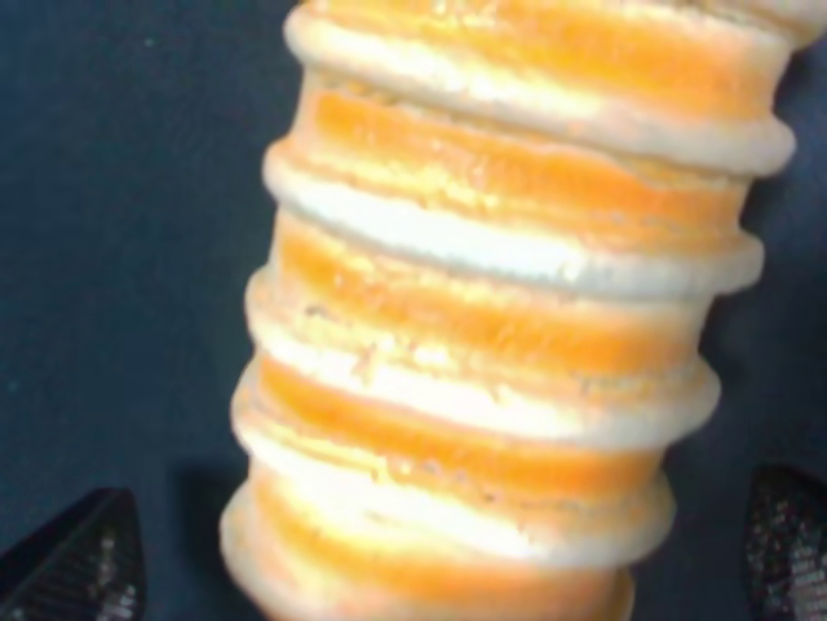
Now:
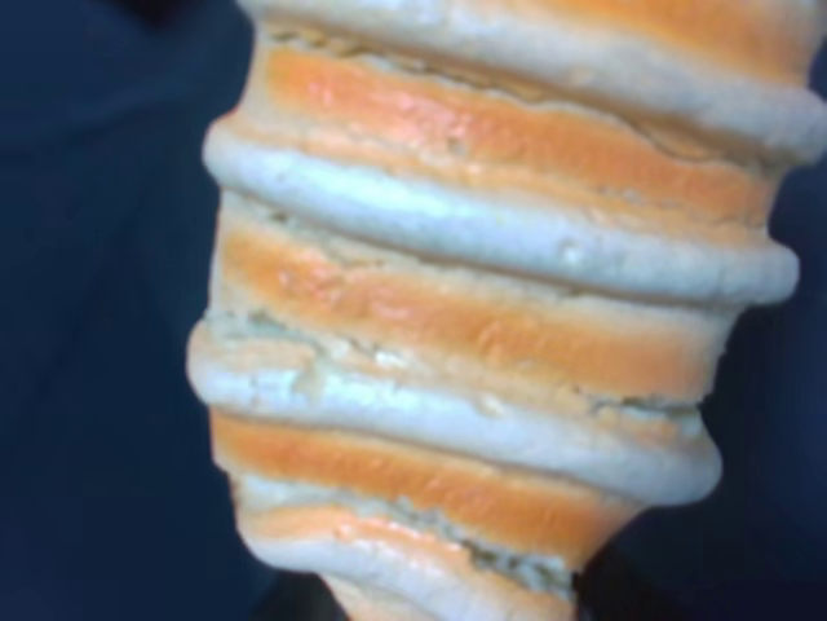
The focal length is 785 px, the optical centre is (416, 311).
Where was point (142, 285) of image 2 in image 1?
out of view
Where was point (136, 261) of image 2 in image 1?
out of view
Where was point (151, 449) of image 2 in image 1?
out of view
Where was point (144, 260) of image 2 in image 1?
out of view
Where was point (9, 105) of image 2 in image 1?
out of view
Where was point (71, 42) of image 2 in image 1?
out of view
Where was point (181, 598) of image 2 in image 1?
out of view
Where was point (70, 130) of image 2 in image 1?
out of view
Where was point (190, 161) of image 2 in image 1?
out of view
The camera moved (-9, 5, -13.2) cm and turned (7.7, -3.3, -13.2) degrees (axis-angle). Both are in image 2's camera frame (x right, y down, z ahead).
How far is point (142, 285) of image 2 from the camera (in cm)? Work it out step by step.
In image 1: out of view, so can't triangulate
Estimated depth ≈ 29.0 cm
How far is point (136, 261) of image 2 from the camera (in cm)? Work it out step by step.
In image 1: out of view, so can't triangulate
Estimated depth ≈ 28.9 cm
